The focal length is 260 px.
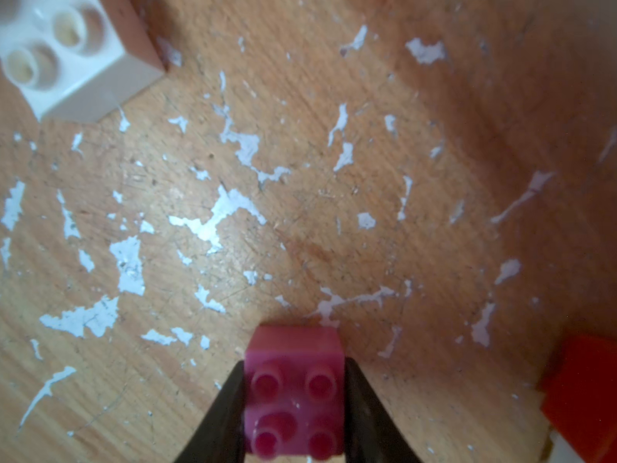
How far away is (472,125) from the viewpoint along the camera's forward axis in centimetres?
9.5

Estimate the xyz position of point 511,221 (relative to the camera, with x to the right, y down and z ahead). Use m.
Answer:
(0.076, -0.004, 0.102)

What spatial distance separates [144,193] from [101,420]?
10.8 centimetres

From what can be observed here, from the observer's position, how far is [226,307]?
108mm

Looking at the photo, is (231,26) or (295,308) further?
(295,308)

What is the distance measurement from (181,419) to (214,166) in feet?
0.366

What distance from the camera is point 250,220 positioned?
100 mm

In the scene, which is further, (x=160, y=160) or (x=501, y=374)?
(x=501, y=374)

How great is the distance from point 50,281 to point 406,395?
0.162 m

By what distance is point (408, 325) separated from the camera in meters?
0.110

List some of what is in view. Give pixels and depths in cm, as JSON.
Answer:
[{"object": "dark pink brick", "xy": [295, 392], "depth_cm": 8.6}, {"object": "white brick", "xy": [68, 60], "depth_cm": 6.9}]

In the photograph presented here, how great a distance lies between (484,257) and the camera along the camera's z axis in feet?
0.344

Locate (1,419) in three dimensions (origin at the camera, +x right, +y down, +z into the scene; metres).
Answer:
(-0.153, 0.088, 0.123)

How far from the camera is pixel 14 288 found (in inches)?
4.24

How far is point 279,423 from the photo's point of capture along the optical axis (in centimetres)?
8.3

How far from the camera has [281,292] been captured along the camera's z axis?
0.106 meters

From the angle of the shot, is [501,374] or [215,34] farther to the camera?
[501,374]

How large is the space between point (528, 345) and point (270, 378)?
4.19 inches
